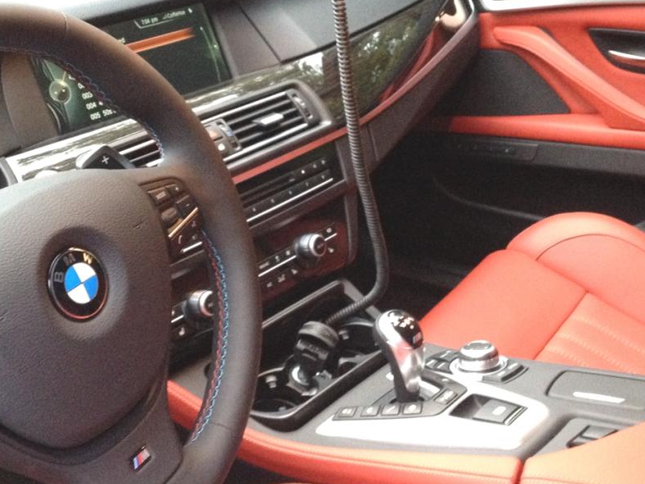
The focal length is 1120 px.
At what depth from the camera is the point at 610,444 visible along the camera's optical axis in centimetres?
131

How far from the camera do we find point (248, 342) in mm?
1184

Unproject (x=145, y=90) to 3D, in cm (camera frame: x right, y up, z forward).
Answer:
(-18, 16, 114)

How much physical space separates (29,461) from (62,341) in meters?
0.12

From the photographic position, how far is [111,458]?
1042mm

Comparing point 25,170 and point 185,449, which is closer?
point 185,449

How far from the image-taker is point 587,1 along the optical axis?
100 inches

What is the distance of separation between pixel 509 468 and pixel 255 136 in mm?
800

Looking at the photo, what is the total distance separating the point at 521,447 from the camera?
1403 mm

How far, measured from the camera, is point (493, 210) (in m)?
2.78

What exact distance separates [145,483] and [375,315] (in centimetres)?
102

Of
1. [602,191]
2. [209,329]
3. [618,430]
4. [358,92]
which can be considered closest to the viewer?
[618,430]

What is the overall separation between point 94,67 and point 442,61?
1.51m

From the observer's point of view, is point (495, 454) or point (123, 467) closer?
point (123, 467)

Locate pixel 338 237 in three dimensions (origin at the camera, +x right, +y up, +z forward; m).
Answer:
(0.03, 0.01, 2.13)

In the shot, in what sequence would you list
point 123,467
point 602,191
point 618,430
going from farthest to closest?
1. point 602,191
2. point 618,430
3. point 123,467

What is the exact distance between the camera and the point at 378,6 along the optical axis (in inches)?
94.3

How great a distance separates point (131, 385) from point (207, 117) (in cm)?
89

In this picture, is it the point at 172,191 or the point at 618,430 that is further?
the point at 618,430

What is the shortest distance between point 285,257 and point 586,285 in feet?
1.74

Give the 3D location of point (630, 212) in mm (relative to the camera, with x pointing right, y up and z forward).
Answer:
(720, 69, 2614)

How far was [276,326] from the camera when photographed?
1979mm

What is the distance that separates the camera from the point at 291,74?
2.08 m
